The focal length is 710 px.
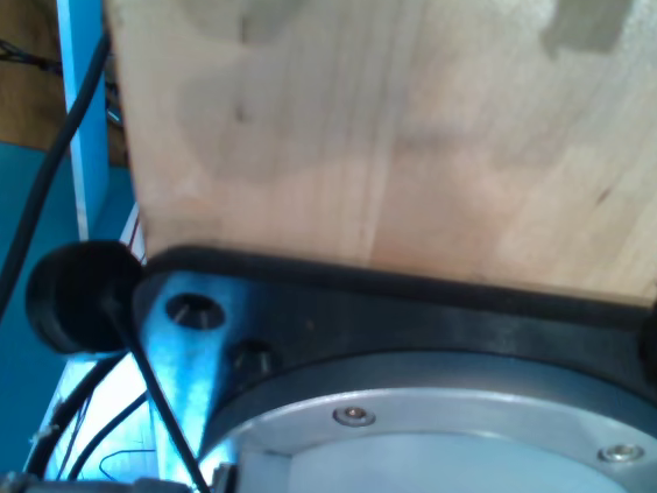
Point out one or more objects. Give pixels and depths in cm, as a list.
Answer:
- wooden board (410, 112): 10.2 cm

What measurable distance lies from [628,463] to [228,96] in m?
0.110

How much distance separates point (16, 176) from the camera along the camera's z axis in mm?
1337

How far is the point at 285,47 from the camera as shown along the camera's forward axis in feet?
0.314

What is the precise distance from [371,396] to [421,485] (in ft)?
0.060

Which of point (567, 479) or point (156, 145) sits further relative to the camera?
point (567, 479)

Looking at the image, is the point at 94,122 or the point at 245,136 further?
the point at 94,122

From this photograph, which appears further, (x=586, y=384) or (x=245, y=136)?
(x=586, y=384)

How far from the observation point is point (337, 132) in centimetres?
10.6

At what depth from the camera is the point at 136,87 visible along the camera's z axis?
10.3 cm

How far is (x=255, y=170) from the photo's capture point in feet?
0.370

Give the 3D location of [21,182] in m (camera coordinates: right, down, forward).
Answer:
(-0.576, -0.120, 1.330)

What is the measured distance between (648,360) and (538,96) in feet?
0.201

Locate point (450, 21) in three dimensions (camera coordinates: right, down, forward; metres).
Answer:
(0.016, -0.029, 0.091)

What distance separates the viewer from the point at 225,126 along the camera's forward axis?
0.106 meters

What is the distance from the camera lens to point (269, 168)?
0.112 m

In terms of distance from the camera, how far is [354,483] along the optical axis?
0.450 feet

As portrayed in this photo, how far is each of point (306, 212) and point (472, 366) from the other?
0.143 ft
